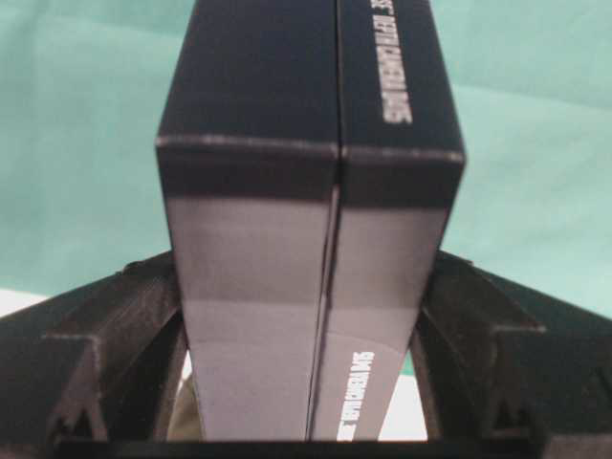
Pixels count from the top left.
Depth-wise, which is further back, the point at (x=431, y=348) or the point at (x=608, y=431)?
point at (x=431, y=348)
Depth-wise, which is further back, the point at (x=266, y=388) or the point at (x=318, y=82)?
point at (x=266, y=388)
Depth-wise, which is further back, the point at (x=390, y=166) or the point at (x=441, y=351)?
point at (x=441, y=351)
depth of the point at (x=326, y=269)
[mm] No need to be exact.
111
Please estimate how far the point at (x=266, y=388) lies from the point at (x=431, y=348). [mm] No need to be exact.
38
